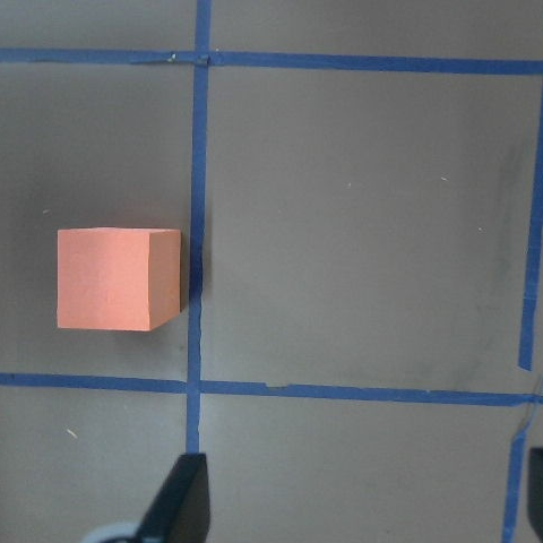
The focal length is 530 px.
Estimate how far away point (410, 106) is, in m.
0.37
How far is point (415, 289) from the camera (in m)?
0.39
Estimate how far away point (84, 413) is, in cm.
40.4
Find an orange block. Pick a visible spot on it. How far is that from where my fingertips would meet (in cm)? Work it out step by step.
Where the fingertips would meet: pixel (364, 462), depth ≈ 16.0 cm
Orange block: pixel (118, 274), depth ≈ 33.0 cm
Ahead = object depth - fingertip depth = 33.0 - 16.0 = 17.0 cm
Right of the fingertips ≈ -14.2 cm
Down from the fingertips ≈ -5.7 cm
Total distance = sqrt(ahead^2 + right^2 + down^2) = sqrt(17.0^2 + (-14.2)^2 + (-5.7)^2) = 22.9 cm
